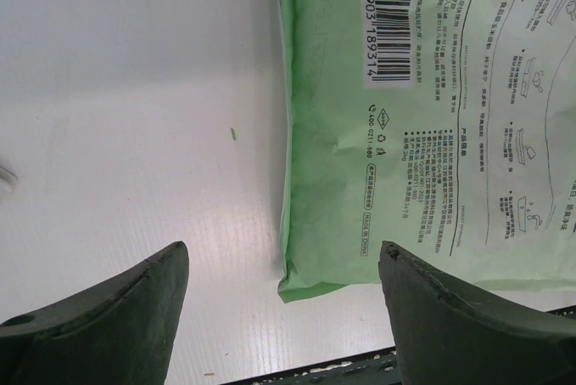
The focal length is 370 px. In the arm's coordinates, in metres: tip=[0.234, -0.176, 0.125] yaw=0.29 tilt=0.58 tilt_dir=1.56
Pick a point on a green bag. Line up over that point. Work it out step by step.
Green bag: pixel (466, 101)
Spot straight below the gripper: (252, 177)
Error right in the picture ~ 0.129 m
Error up in the picture ~ 0.052 m
Picture right, in the arm's axes = (cos(yaw), sin(yaw)) = (cos(0.29), sin(0.29)) = (0.958, 0.286)
Picture up, in the arm's axes = (-sin(yaw), cos(yaw)) = (-0.286, 0.958)
Move = error right * picture right + error up * picture up = 0.129 * (0.958, 0.286) + 0.052 * (-0.286, 0.958) = (0.109, 0.087) m
Goal = tip + move = (0.234, -0.176) + (0.109, 0.087) = (0.343, -0.089) m
Distance to move = sqrt(0.109**2 + 0.087**2) = 0.139 m
Lined up to begin with (within 0.02 m)? 0.139 >= 0.02, so no
